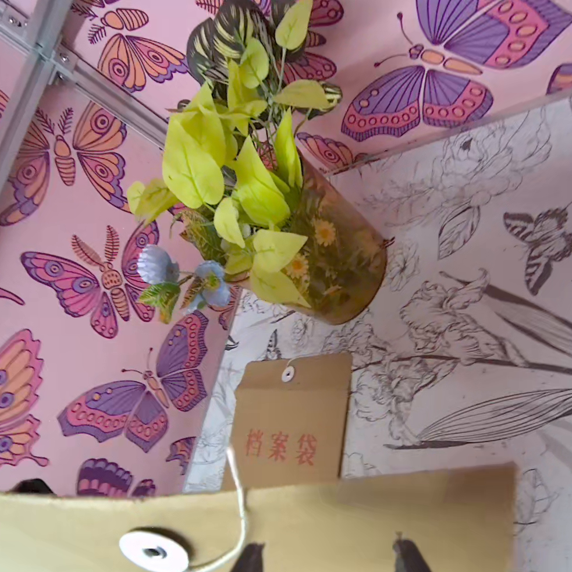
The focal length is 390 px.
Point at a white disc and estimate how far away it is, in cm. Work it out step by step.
Location: (148, 549)
Edges: (119, 543), (188, 560)
Size in the image = √((188 - 119)² + (560 - 543)²) = 71 px
Real size ≈ 2.6 cm
Distance = focal length × real size / size in the image = 390 × 2.6 / 71 = 14.3 cm
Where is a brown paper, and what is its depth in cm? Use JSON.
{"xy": [287, 427], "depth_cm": 55.3}
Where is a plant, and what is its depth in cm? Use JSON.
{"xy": [241, 166], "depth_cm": 40.1}
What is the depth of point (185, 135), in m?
0.357
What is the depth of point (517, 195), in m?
0.415
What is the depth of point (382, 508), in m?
0.111
